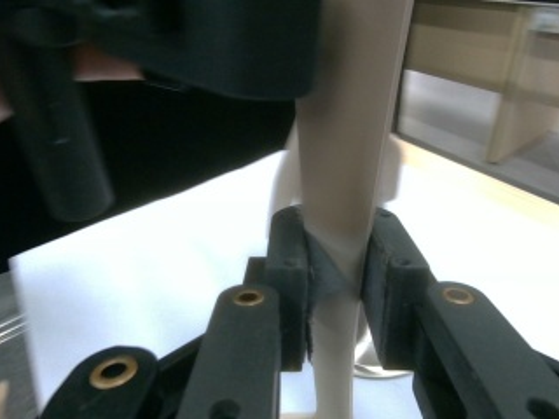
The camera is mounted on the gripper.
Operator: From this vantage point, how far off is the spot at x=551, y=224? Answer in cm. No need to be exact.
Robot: 45
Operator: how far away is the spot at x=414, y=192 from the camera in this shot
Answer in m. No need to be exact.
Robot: 0.49
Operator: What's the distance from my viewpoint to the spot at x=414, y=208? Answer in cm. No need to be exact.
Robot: 47
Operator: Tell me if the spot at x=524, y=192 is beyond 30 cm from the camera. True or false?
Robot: True
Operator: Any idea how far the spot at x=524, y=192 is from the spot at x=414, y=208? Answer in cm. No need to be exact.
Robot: 18
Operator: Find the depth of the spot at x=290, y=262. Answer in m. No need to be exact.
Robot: 0.08
